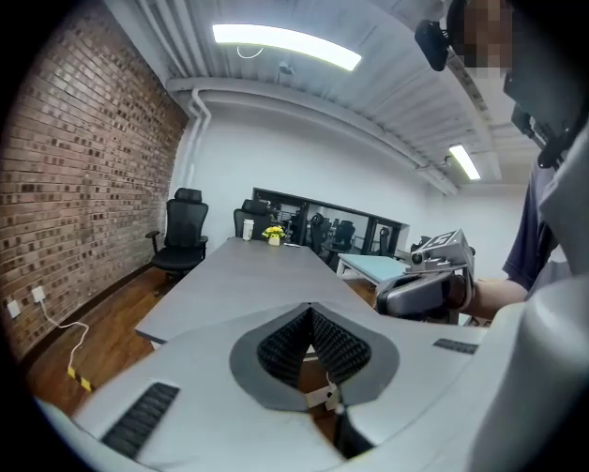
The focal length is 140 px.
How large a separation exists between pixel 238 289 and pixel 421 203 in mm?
4159

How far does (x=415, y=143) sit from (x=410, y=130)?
1.346ft

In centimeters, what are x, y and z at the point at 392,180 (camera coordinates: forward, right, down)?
(242.8, 203.2, -115.8)

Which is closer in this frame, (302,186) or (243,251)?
(243,251)

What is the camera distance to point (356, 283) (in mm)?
2497

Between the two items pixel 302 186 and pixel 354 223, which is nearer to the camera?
pixel 302 186

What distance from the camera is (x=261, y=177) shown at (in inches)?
79.78

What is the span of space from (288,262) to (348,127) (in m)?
1.938

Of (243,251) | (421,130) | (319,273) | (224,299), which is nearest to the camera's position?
(224,299)

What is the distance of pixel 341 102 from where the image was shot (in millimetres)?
1573

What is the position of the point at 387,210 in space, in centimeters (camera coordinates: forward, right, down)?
(252.9, 191.6, -51.7)

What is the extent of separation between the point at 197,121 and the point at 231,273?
2259 millimetres

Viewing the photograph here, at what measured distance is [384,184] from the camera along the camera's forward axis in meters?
2.408

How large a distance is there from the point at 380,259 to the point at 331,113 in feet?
6.084

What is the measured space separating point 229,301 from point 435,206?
438.4 centimetres

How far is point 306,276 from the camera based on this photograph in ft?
2.526

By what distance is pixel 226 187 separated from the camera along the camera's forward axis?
1960mm

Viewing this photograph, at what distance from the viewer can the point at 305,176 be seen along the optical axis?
213.8 cm

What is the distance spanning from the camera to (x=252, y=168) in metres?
1.977

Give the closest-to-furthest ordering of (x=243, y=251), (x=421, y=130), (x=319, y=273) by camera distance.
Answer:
(x=319, y=273), (x=243, y=251), (x=421, y=130)

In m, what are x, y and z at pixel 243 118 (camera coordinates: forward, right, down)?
(1.790, -0.850, -1.838)

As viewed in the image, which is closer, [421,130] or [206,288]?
[206,288]

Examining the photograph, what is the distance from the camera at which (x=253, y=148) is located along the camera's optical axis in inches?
75.62
